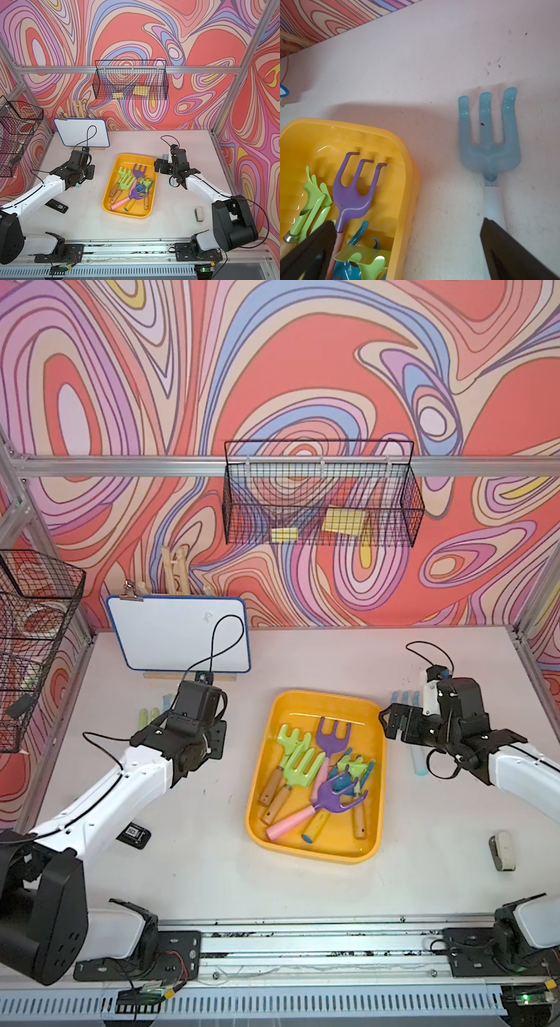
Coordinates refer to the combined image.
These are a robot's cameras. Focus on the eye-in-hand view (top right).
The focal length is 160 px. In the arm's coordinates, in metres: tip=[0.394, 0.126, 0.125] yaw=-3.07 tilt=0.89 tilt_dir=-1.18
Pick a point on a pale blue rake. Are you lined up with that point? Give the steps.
Pale blue rake: at (488, 150)
Spot straight below the gripper: (445, 216)
Error right in the picture ≈ 0.058 m
Error up in the picture ≈ 0.071 m
Picture right, in the arm's axes = (cos(yaw), sin(yaw)) = (cos(-3.07), sin(-3.07)) = (-0.997, -0.072)
Picture up, in the arm's axes = (-sin(yaw), cos(yaw)) = (0.072, -0.997)
Move = error right × picture right + error up × picture up = 0.058 × (-0.997, -0.072) + 0.071 × (0.072, -0.997) = (-0.053, -0.075) m
Goal = tip + move = (0.394, 0.126) + (-0.053, -0.075) = (0.341, 0.051) m
Distance to move = √((-0.053)² + (-0.075)²) = 0.092 m
Lined up (within 0.02 m)? 0.092 ≥ 0.02, so no
